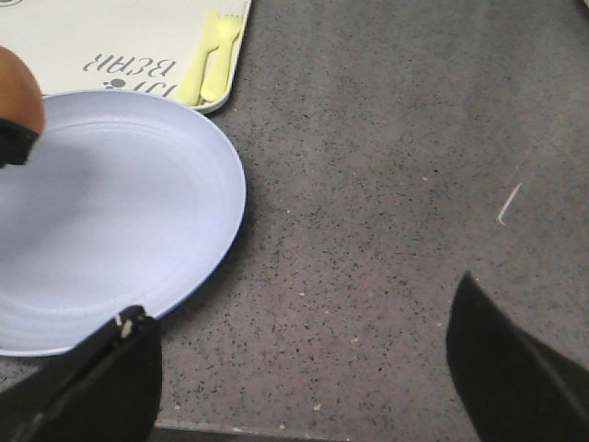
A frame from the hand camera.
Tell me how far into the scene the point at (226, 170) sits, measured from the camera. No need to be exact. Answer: 0.34 m or so.
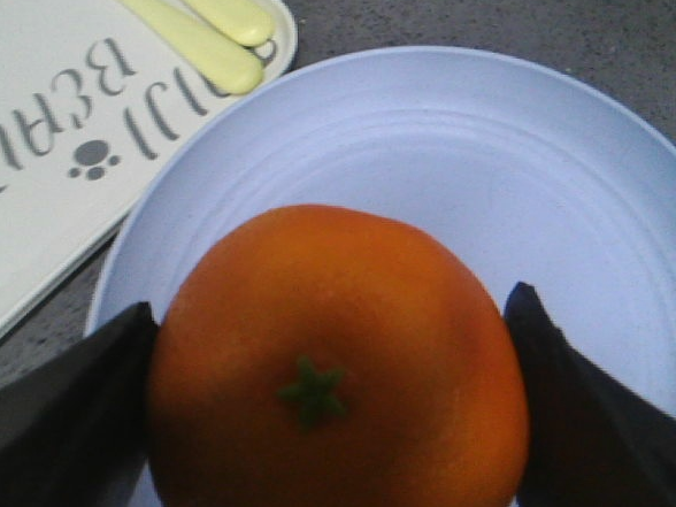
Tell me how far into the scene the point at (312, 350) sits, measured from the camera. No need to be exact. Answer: 0.08 m or so.
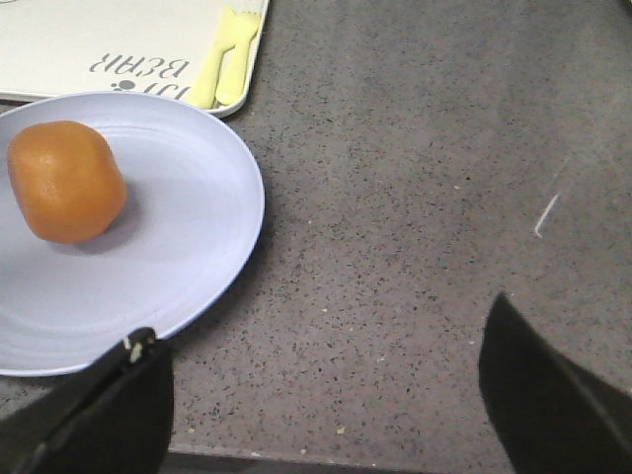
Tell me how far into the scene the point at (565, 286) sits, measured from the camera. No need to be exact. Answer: 0.33 m or so.
